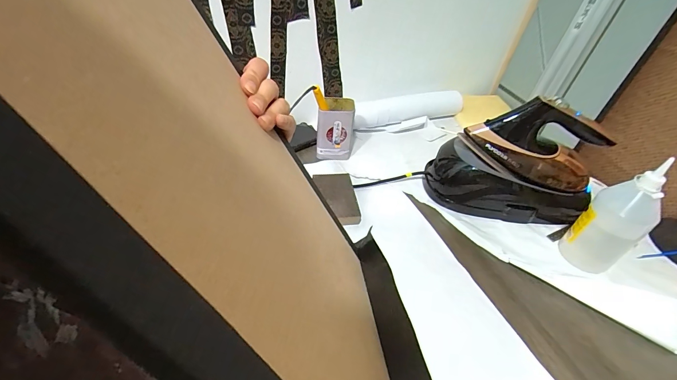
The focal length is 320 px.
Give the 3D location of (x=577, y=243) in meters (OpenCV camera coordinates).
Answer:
(0.392, 0.088, 0.532)

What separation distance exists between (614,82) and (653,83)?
59mm

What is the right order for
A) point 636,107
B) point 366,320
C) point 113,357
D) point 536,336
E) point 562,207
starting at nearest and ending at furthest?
point 113,357 → point 366,320 → point 536,336 → point 562,207 → point 636,107

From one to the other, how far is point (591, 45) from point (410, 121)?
0.405m

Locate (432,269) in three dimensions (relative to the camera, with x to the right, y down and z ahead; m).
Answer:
(0.147, 0.126, 0.511)

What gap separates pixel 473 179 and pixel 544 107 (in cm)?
15.9

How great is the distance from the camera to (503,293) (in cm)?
47.4

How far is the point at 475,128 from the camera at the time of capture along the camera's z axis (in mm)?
565

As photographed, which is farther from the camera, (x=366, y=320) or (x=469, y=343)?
(x=469, y=343)

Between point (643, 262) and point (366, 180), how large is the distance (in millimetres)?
487

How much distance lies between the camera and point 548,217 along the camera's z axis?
60.3cm

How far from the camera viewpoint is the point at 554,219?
600 mm

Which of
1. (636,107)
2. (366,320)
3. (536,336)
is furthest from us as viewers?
(636,107)

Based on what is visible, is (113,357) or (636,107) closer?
(113,357)

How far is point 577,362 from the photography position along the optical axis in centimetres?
41.2

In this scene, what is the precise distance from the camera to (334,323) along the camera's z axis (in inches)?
10.43

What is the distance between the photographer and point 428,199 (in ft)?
2.055

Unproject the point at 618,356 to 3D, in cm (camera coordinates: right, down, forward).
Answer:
(36.4, 21.7, 42.3)

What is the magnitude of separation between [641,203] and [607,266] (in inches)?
5.28

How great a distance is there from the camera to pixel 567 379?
1.300ft

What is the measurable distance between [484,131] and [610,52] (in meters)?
0.372

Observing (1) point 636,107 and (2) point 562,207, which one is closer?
(2) point 562,207

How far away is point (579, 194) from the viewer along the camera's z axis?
1.916ft
